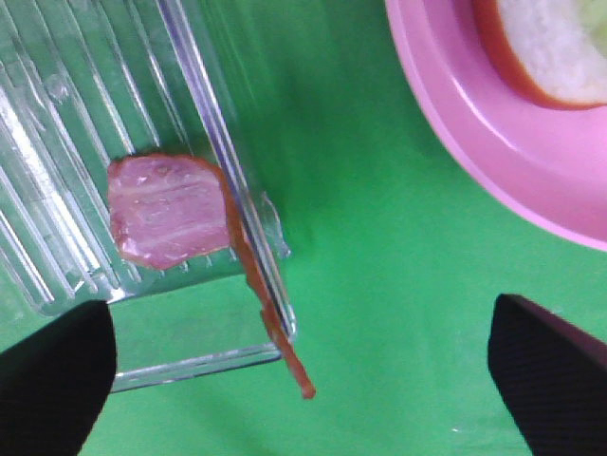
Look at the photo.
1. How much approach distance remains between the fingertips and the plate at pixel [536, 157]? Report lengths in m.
About 0.061 meters.
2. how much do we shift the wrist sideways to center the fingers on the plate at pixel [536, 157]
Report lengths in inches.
I'd say 3.3 inches to the right.
